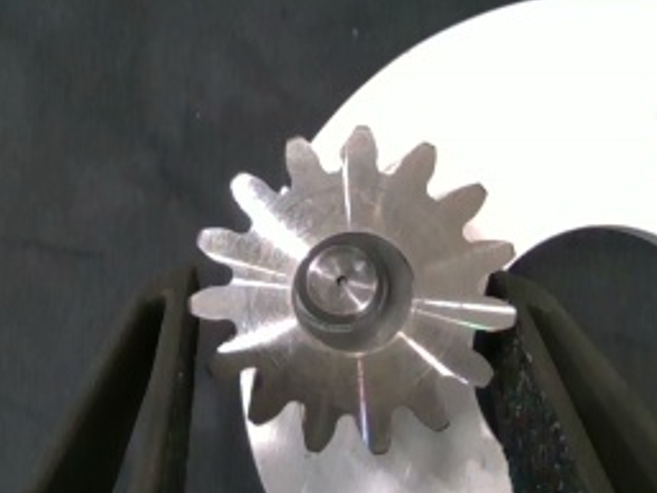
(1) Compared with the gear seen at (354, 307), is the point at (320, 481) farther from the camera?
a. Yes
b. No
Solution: a
